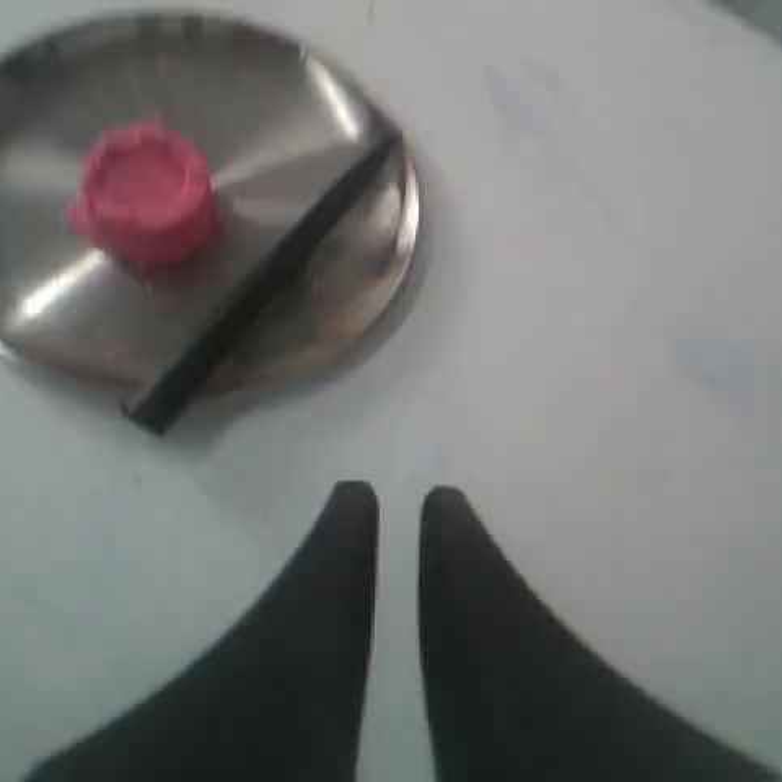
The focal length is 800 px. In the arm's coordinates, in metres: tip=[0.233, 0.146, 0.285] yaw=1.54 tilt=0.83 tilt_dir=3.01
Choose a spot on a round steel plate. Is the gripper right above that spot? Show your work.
Round steel plate: at (8, 245)
Spot straight below the gripper: (329, 697)
Gap right in the picture ~ -0.196 m
Gap up in the picture ~ 0.237 m
Picture right, in the arm's axes = (cos(yaw), sin(yaw)) = (cos(1.54), sin(1.54)) = (0.031, 1.000)
Picture up, in the arm's axes = (-sin(yaw), cos(yaw)) = (-1.000, 0.031)
Move = gap right * picture right + gap up * picture up = -0.196 * (0.031, 1.000) + 0.237 * (-1.000, 0.031) = (-0.243, -0.189) m
Goal = tip + move = (0.233, 0.146) + (-0.243, -0.189) = (-0.010, -0.043) m
Length of the move = sqrt((-0.243)**2 + (-0.189)**2) = 0.308 m
Lined up (within 0.02 m)? 0.308 >= 0.02, so no
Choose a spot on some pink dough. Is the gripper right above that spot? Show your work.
Pink dough: at (144, 194)
Spot straight below the gripper: (329, 697)
Gap right in the picture ~ -0.118 m
Gap up in the picture ~ 0.251 m
Picture right, in the arm's axes = (cos(yaw), sin(yaw)) = (cos(1.54), sin(1.54)) = (0.031, 1.000)
Picture up, in the arm's axes = (-sin(yaw), cos(yaw)) = (-1.000, 0.031)
Move = gap right * picture right + gap up * picture up = -0.118 * (0.031, 1.000) + 0.251 * (-1.000, 0.031) = (-0.255, -0.110) m
Goal = tip + move = (0.233, 0.146) + (-0.255, -0.110) = (-0.022, 0.036) m
Length of the move = sqrt((-0.255)**2 + (-0.110)**2) = 0.278 m
Lined up (within 0.02 m)? 0.278 >= 0.02, so no
